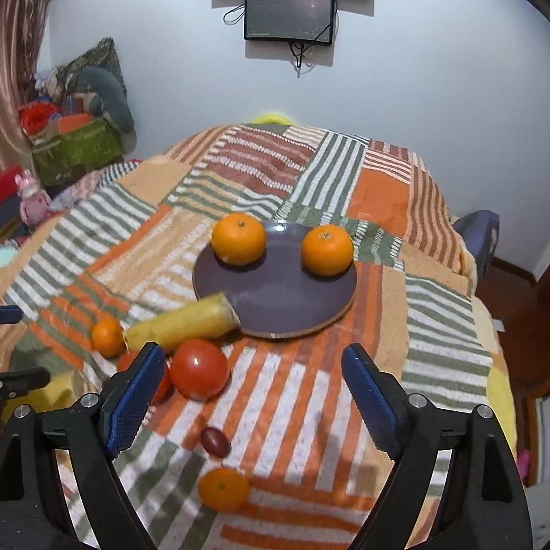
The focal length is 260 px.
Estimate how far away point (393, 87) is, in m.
0.826
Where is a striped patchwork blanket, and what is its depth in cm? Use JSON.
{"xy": [122, 254], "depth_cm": 34.7}
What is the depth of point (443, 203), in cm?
48.2
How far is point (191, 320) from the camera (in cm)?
22.0
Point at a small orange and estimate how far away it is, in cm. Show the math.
Position in the image: (239, 235)
Edges: (211, 236), (265, 243)
Apparent span = √((265 - 211)² + (243 - 236)²) = 54 px
Real span ≈ 6.5 cm
Distance from the camera = focal length · real span / apparent span = 260 · 6.5 / 54 = 31.3 cm
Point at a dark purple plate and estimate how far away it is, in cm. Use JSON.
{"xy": [276, 298], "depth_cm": 29.1}
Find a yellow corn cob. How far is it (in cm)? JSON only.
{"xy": [208, 317], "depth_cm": 22.1}
